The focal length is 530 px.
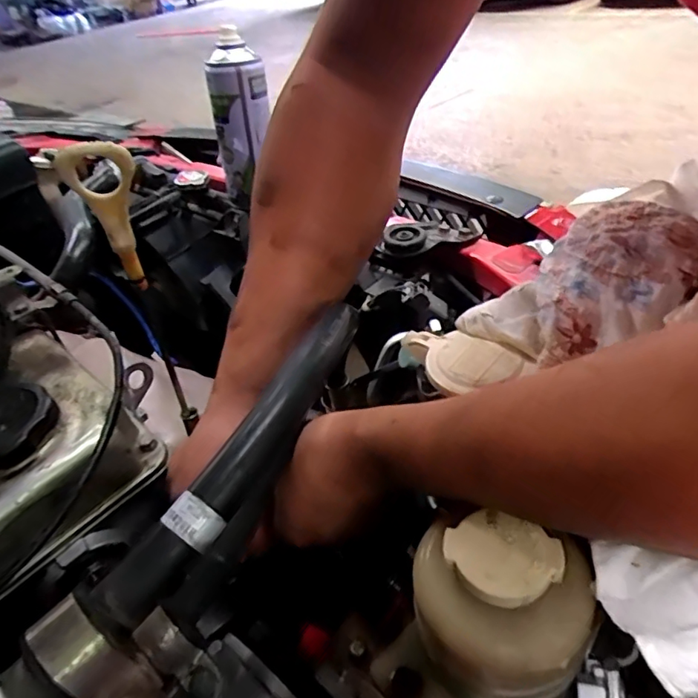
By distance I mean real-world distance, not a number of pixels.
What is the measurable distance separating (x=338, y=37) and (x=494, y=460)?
26.2 cm

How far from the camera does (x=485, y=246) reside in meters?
0.527

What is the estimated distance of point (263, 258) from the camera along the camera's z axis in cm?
34.7

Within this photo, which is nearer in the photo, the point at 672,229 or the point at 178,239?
the point at 672,229

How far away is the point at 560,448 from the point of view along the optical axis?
183 millimetres

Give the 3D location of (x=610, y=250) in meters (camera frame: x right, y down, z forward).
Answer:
(0.137, -0.051, 0.276)

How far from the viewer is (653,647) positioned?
0.179 meters

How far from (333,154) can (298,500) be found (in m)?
0.217

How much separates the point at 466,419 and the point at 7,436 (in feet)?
0.888

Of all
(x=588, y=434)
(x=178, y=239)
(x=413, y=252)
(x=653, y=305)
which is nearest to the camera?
(x=588, y=434)

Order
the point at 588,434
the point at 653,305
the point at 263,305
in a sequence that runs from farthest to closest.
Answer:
the point at 263,305
the point at 653,305
the point at 588,434

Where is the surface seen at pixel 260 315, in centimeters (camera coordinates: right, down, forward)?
(-5.8, -2.2, 34.4)

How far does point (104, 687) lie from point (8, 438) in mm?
170

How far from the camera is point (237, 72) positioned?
54.2cm

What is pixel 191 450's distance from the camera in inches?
13.54

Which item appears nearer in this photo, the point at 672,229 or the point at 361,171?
the point at 672,229

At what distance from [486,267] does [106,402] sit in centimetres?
34.5

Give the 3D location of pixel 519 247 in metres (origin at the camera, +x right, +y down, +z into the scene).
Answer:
(0.167, -0.100, 0.518)

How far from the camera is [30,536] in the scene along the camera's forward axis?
1.028 ft

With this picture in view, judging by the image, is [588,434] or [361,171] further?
[361,171]

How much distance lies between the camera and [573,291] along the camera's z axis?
0.872ft

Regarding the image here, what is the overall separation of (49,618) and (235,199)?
0.513 meters

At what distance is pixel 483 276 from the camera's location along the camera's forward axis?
50.2cm
